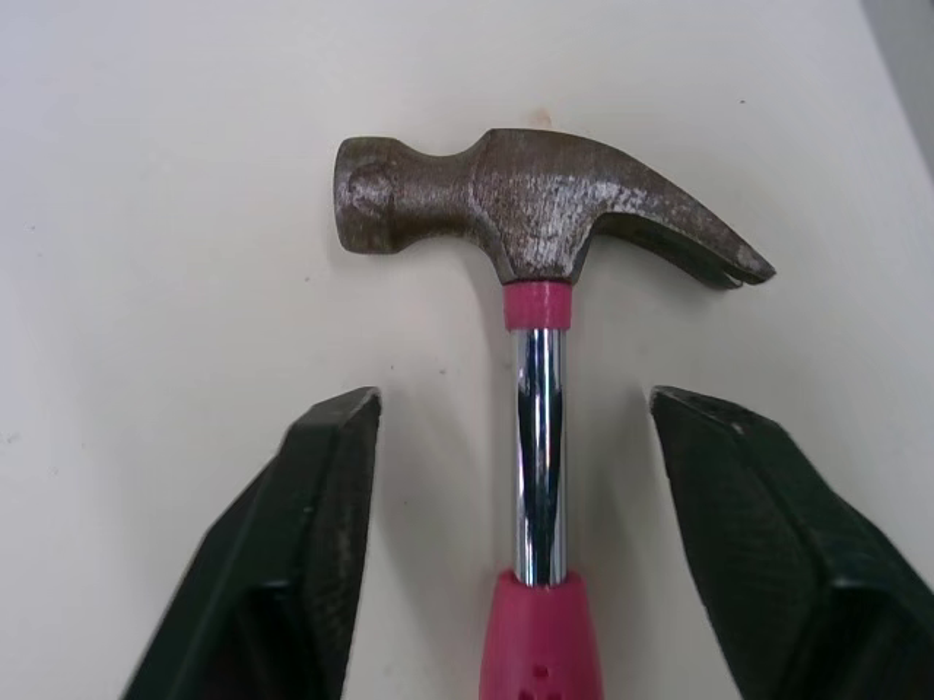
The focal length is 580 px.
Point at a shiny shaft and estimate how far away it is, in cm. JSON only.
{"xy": [540, 349], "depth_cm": 10.4}
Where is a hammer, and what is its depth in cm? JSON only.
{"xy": [527, 193], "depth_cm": 10.0}
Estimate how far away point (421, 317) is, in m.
0.111
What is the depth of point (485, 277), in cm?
10.9
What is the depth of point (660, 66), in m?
0.107
